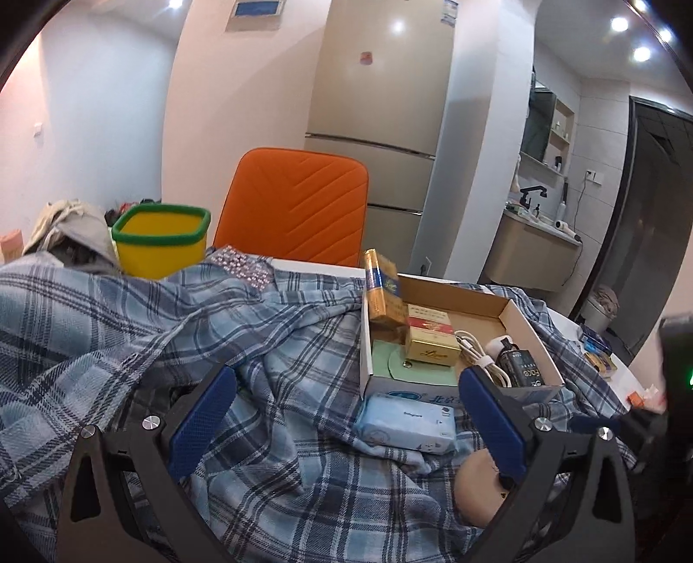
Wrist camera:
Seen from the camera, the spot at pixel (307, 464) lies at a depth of 16.4 cm.
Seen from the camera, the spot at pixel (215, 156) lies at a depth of 125.5 cm.
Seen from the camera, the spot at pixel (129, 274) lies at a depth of 25.9 cm.
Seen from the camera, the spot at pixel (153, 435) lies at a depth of 5.3 cm.
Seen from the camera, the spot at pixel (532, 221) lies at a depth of 116.2 cm.
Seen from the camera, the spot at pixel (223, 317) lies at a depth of 23.1 cm.
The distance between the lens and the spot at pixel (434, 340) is 26.1 cm.
